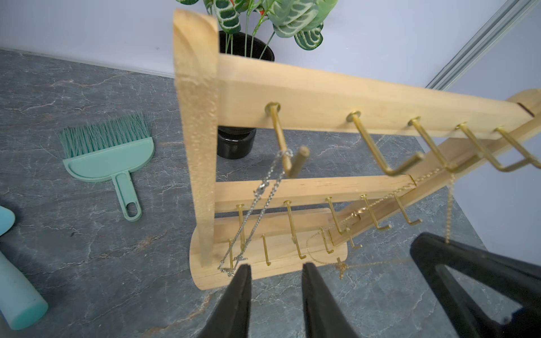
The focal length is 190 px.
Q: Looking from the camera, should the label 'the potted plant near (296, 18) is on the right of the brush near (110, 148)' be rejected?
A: no
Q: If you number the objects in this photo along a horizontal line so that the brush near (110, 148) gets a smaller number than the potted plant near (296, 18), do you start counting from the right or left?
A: left
